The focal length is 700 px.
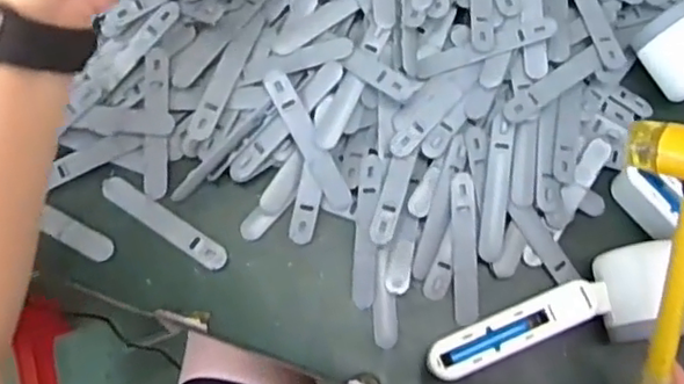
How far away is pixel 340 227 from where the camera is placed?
0.449 metres

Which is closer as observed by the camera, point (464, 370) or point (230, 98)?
point (464, 370)

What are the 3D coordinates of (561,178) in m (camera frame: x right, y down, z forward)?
(0.141, -0.009, 0.440)

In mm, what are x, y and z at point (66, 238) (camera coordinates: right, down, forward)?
(-173, 29, 458)

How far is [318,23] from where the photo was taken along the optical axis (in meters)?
0.460

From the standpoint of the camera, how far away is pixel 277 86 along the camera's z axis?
0.440 metres

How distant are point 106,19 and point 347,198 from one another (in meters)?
0.198

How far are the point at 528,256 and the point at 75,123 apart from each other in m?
0.302

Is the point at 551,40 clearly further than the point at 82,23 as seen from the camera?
Yes

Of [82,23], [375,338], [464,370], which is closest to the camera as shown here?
[82,23]

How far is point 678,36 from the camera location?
17.47 inches

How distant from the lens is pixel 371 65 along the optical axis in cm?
44.6

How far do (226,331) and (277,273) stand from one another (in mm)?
47

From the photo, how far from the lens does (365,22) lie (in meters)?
0.460

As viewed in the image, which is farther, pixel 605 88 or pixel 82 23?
pixel 605 88

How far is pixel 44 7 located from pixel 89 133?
0.538 ft

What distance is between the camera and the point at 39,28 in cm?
32.2

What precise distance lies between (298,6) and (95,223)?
19.2 centimetres

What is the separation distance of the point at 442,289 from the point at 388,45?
0.524ft

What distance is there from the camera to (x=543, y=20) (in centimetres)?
44.2

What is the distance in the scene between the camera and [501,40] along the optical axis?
0.446 meters

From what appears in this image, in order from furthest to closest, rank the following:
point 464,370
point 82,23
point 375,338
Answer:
point 375,338 > point 464,370 > point 82,23

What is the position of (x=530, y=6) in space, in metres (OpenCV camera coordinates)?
(0.124, -0.122, 0.450)
